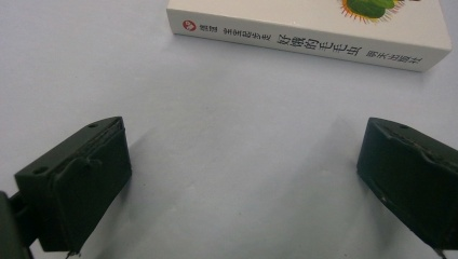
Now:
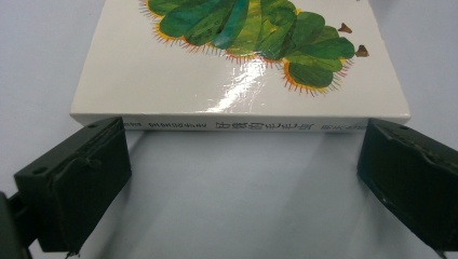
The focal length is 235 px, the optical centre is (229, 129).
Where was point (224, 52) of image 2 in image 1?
out of view
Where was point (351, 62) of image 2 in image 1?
[403, 3]
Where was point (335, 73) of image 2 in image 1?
[387, 10]
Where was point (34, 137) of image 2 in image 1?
[127, 32]
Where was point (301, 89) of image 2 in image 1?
[356, 17]
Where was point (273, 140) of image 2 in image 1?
[322, 62]
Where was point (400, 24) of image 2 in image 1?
out of view
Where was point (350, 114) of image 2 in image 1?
[396, 40]
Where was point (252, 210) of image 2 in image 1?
[299, 108]
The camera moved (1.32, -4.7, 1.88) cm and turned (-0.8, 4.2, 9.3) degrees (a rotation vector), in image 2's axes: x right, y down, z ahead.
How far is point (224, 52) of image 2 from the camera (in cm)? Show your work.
Match in image 1: out of view, so can't triangulate
Depth ≈ 10.0 cm
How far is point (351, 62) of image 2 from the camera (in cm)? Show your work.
Match in image 1: (403, 3)
Lens distortion: small
Without the rotation = (403, 3) rotated by (0.8, -4.2, -9.3) degrees = (357, -19)
Disparity in y = -19 − 62 = -81 px
Pixels from centre = -19 − 129 = -148 px
Depth = (focal length × move down − pixels from centre × move ahead) / disparity = (235 × (-4.7) − (-148) × 1.88) / (-81) = (-1104.5 − (-278.24)) / (-81) = -826.26 / (-81) = 10.2 cm
